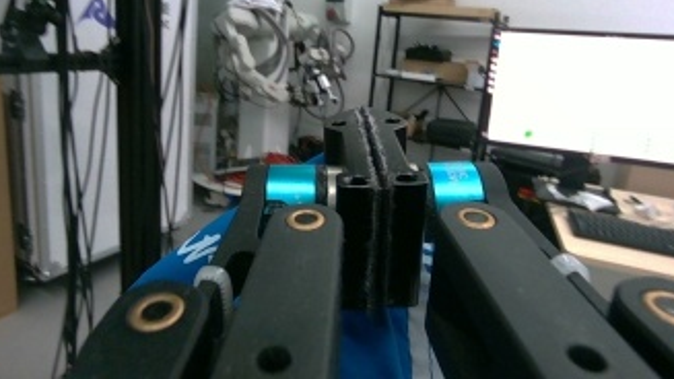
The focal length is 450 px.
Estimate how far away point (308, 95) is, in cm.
284.0
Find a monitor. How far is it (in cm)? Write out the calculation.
Position in the image: (619, 95)
Edges: (610, 154), (615, 33)
Size in the image = √((615 − 610)² + (154 − 33)²) = 121 px
True size ≈ 34.5 cm
Depth = focal length × true size ÷ size in the image = 450 × 34.5 ÷ 121 = 128.3 cm
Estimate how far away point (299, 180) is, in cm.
9.2
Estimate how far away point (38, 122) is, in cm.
147.7
